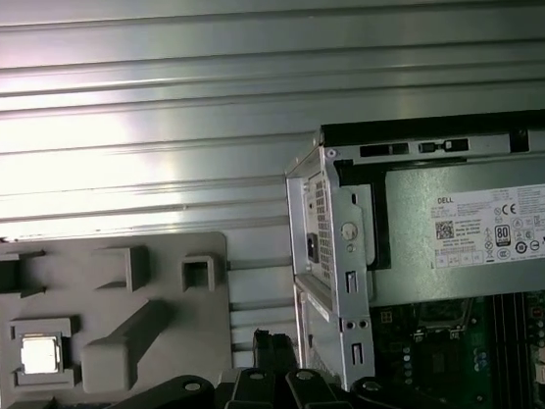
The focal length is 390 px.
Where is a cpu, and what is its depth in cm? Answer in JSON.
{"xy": [39, 354], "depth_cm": 35.0}
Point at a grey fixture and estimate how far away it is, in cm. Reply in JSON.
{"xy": [166, 279], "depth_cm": 36.7}
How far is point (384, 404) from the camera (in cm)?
10.0
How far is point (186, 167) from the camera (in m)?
0.372
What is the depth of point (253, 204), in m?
0.374
